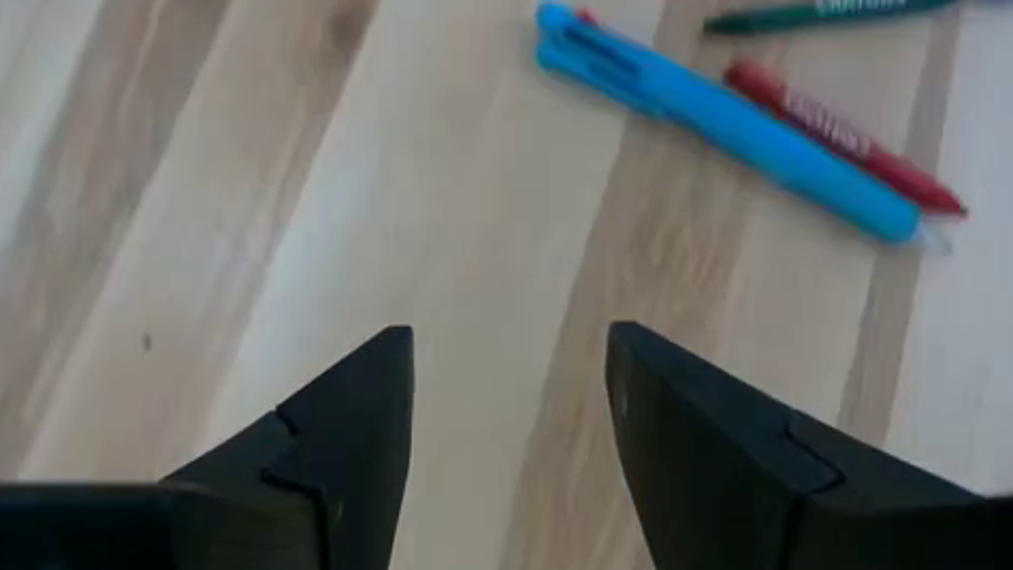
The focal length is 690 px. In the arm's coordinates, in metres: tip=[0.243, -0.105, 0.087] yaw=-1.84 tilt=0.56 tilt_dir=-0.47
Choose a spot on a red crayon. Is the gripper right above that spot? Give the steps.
Red crayon: pixel (843, 135)
Going straight down, the gripper lands at: (448, 366)
Error right in the picture ≈ 0.127 m
Error up in the picture ≈ 0.071 m
Picture right, in the arm's axes = (cos(yaw), sin(yaw)) = (cos(-1.84), sin(-1.84)) = (-0.266, -0.964)
Picture up, in the arm's axes = (-sin(yaw), cos(yaw)) = (0.964, -0.266)
Move = error right * picture right + error up * picture up = 0.127 * (-0.266, -0.964) + 0.071 * (0.964, -0.266) = (0.035, -0.141) m
New position = tip + move = (0.243, -0.105) + (0.035, -0.141) = (0.278, -0.246) m
Distance to move = sqrt(0.035^2 + (-0.141)^2) = 0.145 m
Lined up (within 0.02 m)? 0.145 >= 0.02, so no
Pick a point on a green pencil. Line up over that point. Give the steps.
Green pencil: pixel (832, 1)
Going straight down, the gripper lands at: (448, 366)
Error right in the picture ≈ 0.126 m
Error up in the picture ≈ 0.117 m
Picture right, in the arm's axes = (cos(yaw), sin(yaw)) = (cos(-1.84), sin(-1.84)) = (-0.266, -0.964)
Picture up, in the arm's axes = (-sin(yaw), cos(yaw)) = (0.964, -0.266)
Move = error right * picture right + error up * picture up = 0.126 * (-0.266, -0.964) + 0.117 * (0.964, -0.266) = (0.079, -0.153) m
New position = tip + move = (0.243, -0.105) + (0.079, -0.153) = (0.322, -0.258) m
Distance to move = sqrt(0.079^2 + (-0.153)^2) = 0.172 m
Lined up before the move (within 0.02 m)? 0.172 >= 0.02, so no
